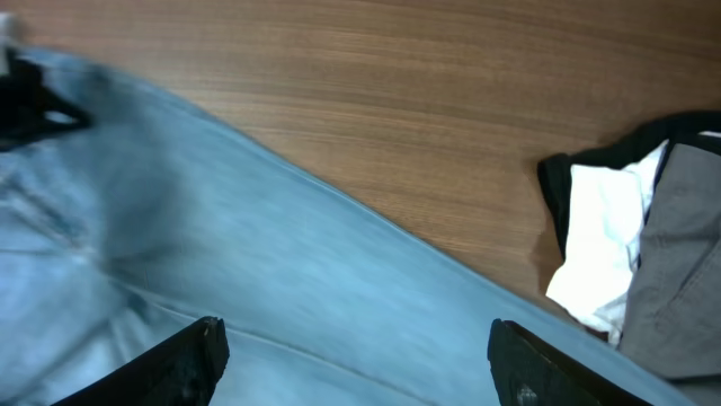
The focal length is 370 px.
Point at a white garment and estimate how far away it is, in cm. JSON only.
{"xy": [612, 193], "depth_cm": 38.3}
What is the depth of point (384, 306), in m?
0.404
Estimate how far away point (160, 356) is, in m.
0.069
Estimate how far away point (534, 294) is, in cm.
39.4
